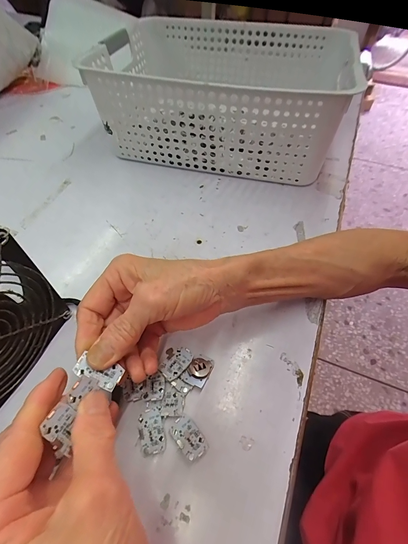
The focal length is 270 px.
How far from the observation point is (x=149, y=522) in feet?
0.586

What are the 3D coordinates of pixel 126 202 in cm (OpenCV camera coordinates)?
(-10.5, -9.5, 37.3)

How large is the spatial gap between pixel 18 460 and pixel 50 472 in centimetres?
4.9

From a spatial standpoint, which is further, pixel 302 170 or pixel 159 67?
pixel 159 67

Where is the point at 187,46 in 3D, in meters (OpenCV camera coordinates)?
(-0.031, -0.413, 0.503)

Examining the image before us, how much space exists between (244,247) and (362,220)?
150.3cm

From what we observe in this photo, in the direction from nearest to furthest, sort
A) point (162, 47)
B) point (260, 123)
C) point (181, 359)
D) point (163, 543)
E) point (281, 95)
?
point (163, 543) < point (181, 359) < point (281, 95) < point (260, 123) < point (162, 47)

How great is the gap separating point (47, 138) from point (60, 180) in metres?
0.139

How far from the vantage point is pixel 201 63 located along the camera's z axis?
506 millimetres

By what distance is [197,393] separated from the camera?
0.740ft

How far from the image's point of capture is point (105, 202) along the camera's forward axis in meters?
0.373

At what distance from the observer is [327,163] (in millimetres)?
420

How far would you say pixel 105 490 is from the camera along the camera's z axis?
11.9 cm

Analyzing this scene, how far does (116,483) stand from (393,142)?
277.0cm

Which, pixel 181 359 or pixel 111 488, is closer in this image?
pixel 111 488

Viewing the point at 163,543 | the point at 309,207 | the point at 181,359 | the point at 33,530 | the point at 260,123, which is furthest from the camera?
the point at 309,207

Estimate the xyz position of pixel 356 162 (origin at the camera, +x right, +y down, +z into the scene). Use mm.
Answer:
(1063, -761, 1911)

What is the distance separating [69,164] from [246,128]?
11.07 inches

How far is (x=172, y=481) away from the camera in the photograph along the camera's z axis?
0.192 metres

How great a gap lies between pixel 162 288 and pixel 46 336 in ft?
0.449

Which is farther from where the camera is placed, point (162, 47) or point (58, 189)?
point (162, 47)

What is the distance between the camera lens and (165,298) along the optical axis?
17.7 cm

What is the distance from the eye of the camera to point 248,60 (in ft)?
1.640
